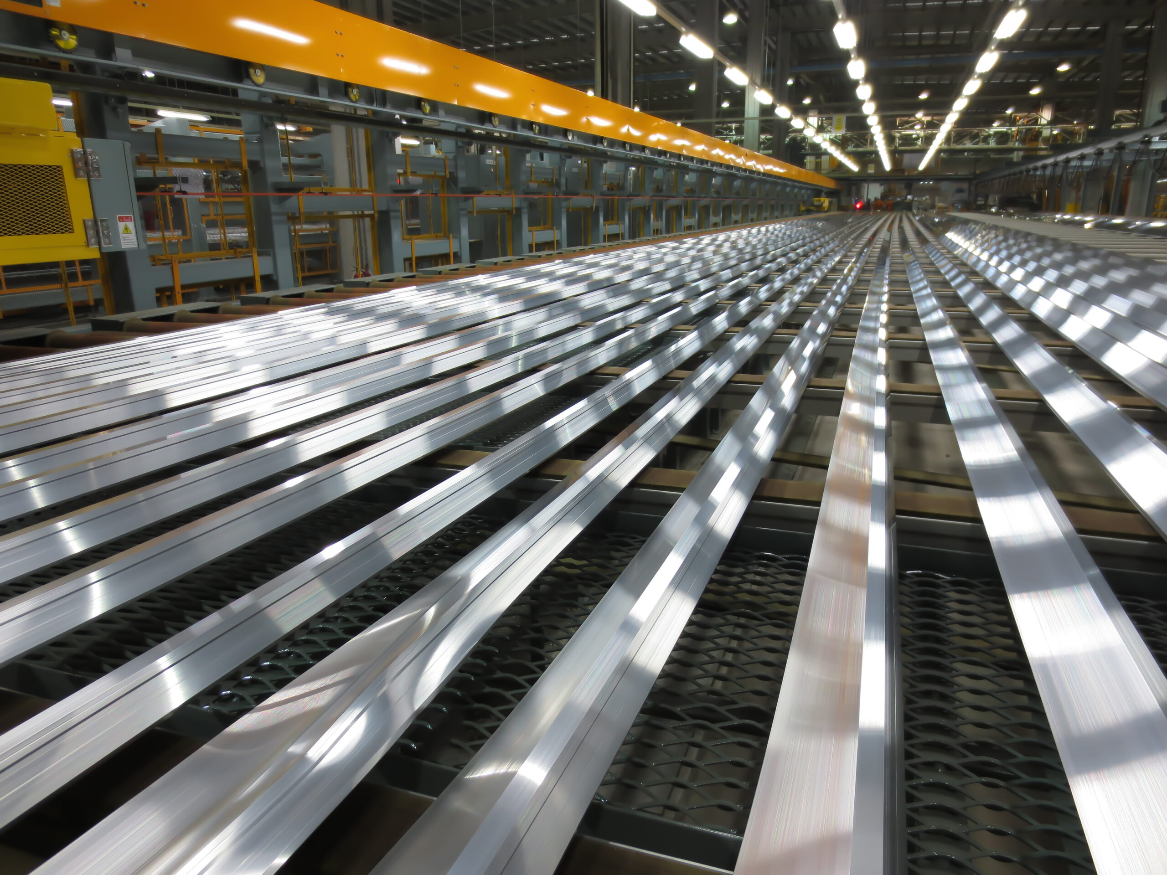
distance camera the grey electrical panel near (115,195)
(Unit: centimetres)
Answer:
roughly 355.4 centimetres
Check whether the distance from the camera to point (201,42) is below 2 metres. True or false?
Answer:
false
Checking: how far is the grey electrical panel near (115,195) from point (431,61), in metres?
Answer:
roughly 1.512 metres
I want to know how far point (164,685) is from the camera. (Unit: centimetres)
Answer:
roughly 122.7 centimetres
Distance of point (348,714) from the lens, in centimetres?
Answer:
roughly 117.0 centimetres
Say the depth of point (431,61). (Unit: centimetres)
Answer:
roughly 413.6 centimetres
